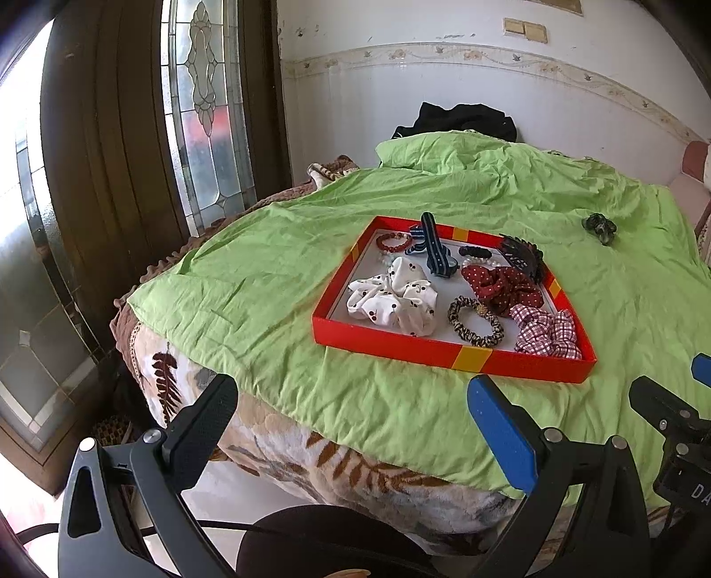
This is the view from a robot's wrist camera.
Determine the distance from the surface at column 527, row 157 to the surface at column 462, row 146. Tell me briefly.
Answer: I'd say 0.198 m.
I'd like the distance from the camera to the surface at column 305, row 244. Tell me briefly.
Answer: I'd estimate 0.385 m.
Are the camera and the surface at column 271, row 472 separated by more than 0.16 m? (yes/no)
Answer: Yes.
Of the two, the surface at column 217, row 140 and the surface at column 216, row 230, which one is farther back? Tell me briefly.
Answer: The surface at column 217, row 140 is further.
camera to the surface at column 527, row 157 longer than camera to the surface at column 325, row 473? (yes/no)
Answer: Yes.
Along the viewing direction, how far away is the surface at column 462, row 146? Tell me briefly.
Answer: 0.661 m or so.
